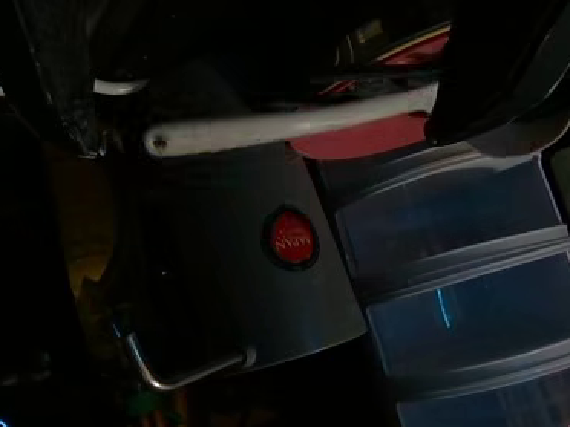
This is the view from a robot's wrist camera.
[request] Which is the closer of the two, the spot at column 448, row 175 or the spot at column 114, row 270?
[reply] the spot at column 114, row 270
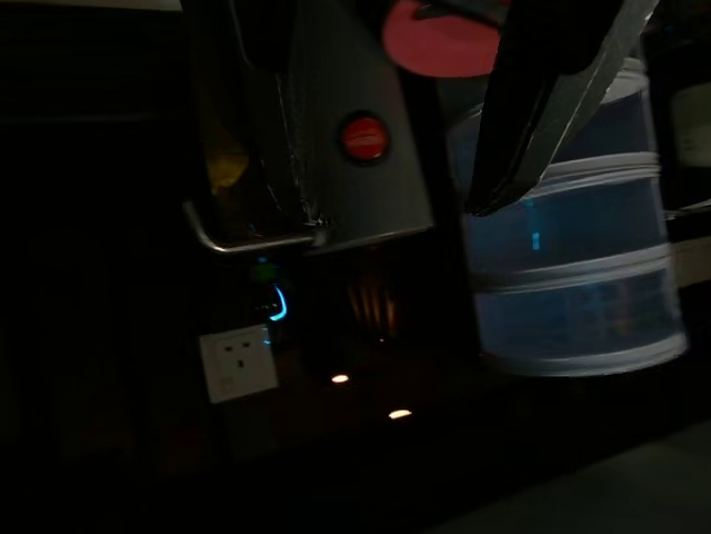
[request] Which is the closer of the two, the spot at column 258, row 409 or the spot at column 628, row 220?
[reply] the spot at column 628, row 220
